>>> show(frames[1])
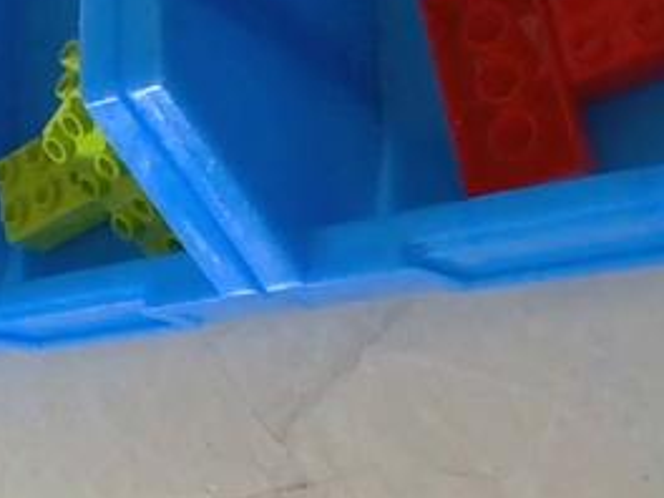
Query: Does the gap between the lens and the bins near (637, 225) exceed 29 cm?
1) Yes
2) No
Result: 2)
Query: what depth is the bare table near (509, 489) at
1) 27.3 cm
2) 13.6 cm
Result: 1)
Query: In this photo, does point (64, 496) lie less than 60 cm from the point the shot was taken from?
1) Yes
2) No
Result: 1)
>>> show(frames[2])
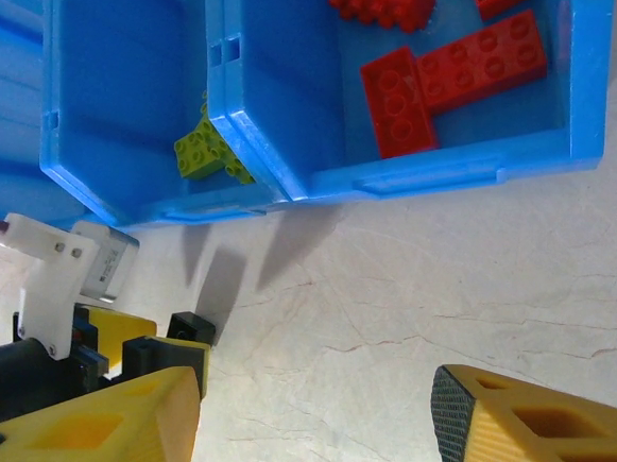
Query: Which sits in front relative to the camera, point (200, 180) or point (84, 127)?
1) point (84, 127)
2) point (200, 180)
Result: 1)
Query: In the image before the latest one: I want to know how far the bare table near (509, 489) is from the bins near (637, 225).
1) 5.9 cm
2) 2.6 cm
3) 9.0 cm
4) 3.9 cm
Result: 3)
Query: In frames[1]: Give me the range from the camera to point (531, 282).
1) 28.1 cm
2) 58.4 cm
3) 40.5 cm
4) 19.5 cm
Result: 1)
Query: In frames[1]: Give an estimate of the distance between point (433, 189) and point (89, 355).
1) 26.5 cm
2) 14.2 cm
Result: 2)
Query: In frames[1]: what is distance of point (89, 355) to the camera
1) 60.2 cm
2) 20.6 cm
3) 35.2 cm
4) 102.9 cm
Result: 3)
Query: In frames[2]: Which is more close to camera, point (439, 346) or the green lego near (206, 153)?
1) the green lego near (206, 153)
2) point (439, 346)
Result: 2)
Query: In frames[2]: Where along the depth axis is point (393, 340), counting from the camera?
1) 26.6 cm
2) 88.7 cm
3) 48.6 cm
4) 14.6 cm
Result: 1)
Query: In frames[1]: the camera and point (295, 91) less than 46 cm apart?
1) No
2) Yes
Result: 2)
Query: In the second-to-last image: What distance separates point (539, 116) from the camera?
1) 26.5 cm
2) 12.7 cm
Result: 1)
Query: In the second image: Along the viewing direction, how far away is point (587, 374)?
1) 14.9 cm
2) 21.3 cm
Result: 2)
